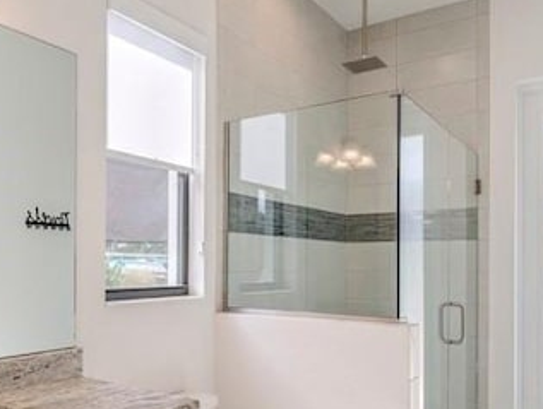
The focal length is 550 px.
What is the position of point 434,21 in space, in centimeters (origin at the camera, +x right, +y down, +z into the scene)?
(98, -111, 378)

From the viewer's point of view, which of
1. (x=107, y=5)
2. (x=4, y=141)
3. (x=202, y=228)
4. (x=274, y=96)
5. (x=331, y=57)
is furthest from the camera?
(x=331, y=57)

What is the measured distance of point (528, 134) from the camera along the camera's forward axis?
360 centimetres

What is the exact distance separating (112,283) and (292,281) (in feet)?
3.15

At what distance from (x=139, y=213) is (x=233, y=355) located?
0.78m

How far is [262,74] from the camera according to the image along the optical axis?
304 cm

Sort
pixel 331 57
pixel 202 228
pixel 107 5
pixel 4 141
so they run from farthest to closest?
pixel 331 57, pixel 202 228, pixel 107 5, pixel 4 141

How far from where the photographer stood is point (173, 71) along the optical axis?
99.1 inches

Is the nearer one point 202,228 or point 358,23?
point 202,228

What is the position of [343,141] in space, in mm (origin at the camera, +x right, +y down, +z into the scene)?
(328, -292, 2801)

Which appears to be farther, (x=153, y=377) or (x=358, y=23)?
(x=358, y=23)

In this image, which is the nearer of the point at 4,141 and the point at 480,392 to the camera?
the point at 4,141

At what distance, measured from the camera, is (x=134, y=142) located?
224 centimetres

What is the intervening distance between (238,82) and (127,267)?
1145 millimetres

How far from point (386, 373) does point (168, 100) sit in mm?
1457

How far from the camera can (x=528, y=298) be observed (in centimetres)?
349

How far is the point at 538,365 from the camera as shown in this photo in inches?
135

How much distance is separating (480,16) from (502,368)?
209cm

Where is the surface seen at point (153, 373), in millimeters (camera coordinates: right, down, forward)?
(-481, 688, 2137)

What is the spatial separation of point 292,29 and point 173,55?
3.47 ft

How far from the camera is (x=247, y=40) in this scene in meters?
2.93

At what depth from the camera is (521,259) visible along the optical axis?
3495mm

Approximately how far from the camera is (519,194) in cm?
349
